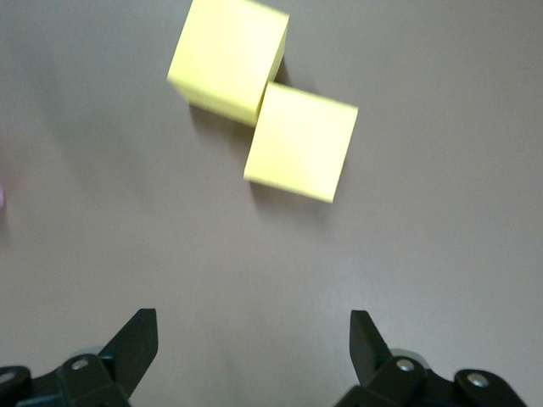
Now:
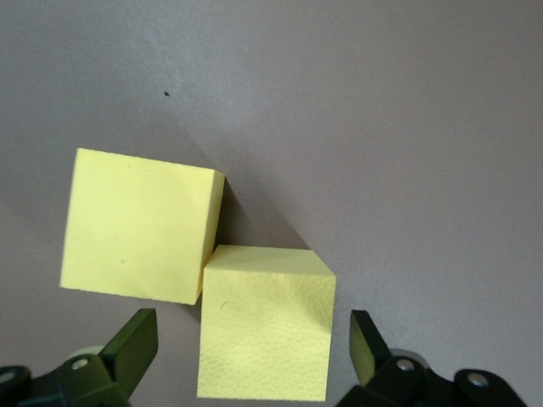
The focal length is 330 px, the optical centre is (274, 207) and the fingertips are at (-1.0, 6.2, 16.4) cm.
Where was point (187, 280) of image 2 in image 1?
[257, 85]
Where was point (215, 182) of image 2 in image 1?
[287, 27]
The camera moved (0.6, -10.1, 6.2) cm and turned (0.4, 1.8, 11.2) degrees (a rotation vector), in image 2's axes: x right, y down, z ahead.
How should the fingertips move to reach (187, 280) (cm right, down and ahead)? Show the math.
Same point in image 1: (257, 85)
Lens distortion: small
Corrected for the turn = (257, 85) rotated by (-0.4, -1.8, -11.2) degrees = (224, 94)
Parallax in y = 94 - 280 = -186 px
Pixels from centre = 94 - 207 = -113 px
Depth = (focal length * move down - pixels from centre * move ahead) / parallax = (330 * (-10.1) - (-113) * 6.2) / (-186) = (-3333 - (-700.6)) / (-186) = -2632.4 / (-186) = 14.2 cm
Right of the camera = (x - centre x) * depth / focal length = (187 - 274) * 14.2 / 330 = -3.7 cm
Down from the camera = (y - centre y) * depth / focal length = (280 - 207) * 14.2 / 330 = 3.1 cm
From the fingertips = (right, down, depth) - fingertips = (-3.7, 3.1, 14.2) - (-1.0, 6.2, 16.4) = (-2.7, -3.1, -2.2) cm
If I closed now, would that point be between the fingertips? no
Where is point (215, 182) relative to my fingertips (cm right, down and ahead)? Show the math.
Same point in image 1: (287, 27)
Lens distortion: small
Corrected for the turn = (287, 27) rotated by (-0.4, -1.8, -11.2) degrees = (242, 32)
Parallax in y = 32 - 182 = -150 px
Pixels from centre = 32 - 207 = -175 px
Depth = (focal length * move down - pixels from centre * move ahead) / parallax = (330 * (-10.1) - (-175) * 6.2) / (-150) = (-3333 - (-1085)) / (-150) = -2248 / (-150) = 15.0 cm
Right of the camera = (x - centre x) * depth / focal length = (215 - 274) * 15.0 / 330 = -2.7 cm
Down from the camera = (y - centre y) * depth / focal length = (182 - 207) * 15.0 / 330 = -1.1 cm
From the fingertips = (right, down, depth) - fingertips = (-2.7, -1.1, 15.0) - (-1.0, 6.2, 16.4) = (-1.7, -7.3, -1.4) cm
If I closed now, would that point be between the fingertips? no
